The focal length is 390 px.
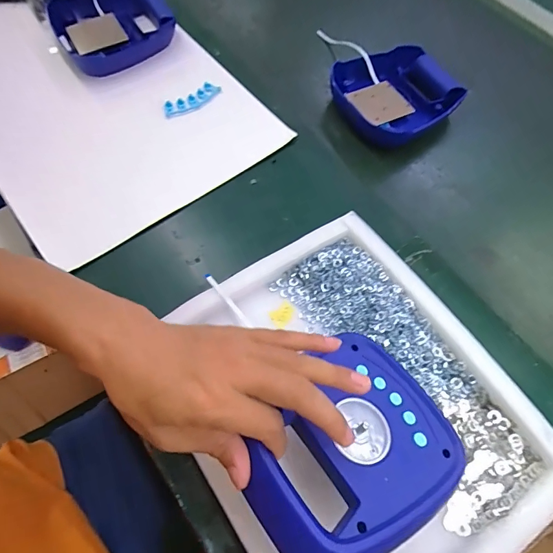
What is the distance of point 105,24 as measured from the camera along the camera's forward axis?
0.634 m

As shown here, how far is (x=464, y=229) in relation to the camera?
53.1 centimetres

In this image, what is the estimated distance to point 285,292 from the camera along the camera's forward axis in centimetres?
45.6

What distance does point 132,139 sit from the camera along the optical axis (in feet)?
2.457

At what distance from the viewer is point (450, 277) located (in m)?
0.495

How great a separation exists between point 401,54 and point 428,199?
0.252m

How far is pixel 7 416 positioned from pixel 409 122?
96.0 centimetres

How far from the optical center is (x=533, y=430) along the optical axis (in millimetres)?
382

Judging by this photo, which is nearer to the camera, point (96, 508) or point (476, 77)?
point (96, 508)

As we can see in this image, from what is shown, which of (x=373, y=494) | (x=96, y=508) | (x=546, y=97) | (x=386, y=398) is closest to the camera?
(x=373, y=494)

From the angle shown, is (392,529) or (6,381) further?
(6,381)

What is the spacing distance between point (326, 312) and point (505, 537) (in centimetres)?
25.7

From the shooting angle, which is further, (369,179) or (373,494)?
(369,179)

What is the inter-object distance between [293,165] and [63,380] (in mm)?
695

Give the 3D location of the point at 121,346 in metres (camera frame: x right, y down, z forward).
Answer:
(-0.110, 0.050, 0.281)

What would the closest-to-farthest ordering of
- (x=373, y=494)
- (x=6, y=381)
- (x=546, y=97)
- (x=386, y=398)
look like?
(x=373, y=494) → (x=386, y=398) → (x=546, y=97) → (x=6, y=381)

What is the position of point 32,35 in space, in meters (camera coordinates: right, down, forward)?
(-0.387, -0.383, 0.632)

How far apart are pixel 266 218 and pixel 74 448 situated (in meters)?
0.396

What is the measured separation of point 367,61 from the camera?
625mm

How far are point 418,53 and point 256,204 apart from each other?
364 millimetres

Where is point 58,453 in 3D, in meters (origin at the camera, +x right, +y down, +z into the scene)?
(-0.284, 0.230, 0.512)

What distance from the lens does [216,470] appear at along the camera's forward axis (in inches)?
14.83

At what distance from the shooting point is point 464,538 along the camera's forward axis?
1.162ft
